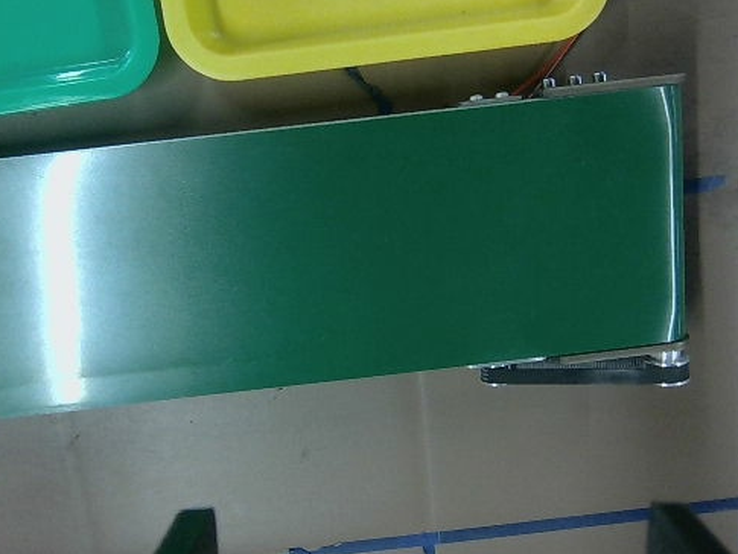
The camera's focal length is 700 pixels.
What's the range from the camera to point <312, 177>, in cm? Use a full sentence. The camera sees point <312, 177> at a depth of 39.0 cm.
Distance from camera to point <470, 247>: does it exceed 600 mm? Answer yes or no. No
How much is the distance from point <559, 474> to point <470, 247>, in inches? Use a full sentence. Measured in 3D, the distance from point <559, 474> to point <470, 247> is 8.5 in.
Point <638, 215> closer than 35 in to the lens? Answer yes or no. Yes
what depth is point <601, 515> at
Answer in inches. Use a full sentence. Point <601, 515> sits 20.7 in from the camera.
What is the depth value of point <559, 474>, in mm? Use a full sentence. From the lens, point <559, 474> is about 517 mm away.
